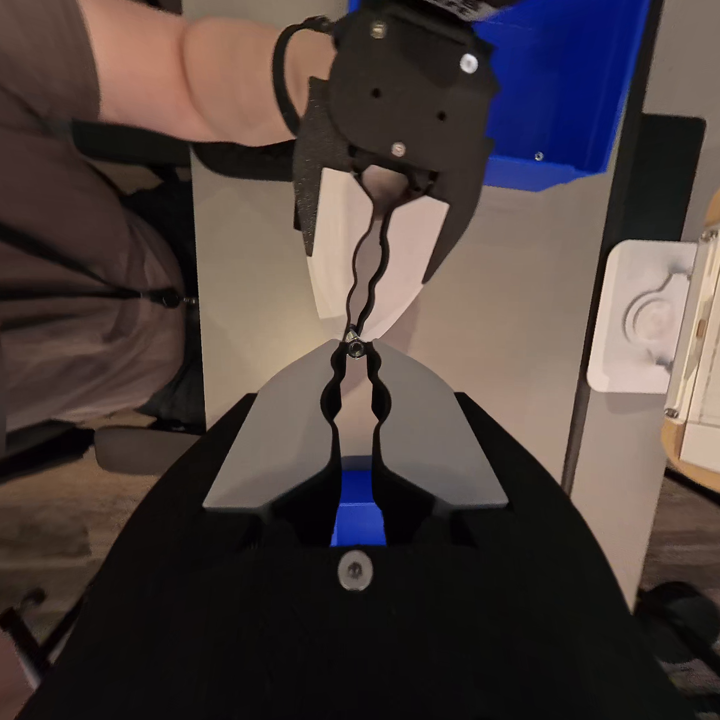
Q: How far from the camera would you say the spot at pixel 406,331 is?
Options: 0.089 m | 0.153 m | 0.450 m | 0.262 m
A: 0.450 m
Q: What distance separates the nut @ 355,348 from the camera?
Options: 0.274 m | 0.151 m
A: 0.151 m
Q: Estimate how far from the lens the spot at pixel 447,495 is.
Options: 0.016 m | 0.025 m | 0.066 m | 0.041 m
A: 0.066 m
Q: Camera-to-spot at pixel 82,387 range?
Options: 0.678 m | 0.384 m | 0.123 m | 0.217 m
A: 0.384 m
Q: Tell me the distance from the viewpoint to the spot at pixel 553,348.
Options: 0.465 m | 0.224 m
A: 0.465 m
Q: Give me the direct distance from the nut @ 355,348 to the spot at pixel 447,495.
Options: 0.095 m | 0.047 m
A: 0.095 m
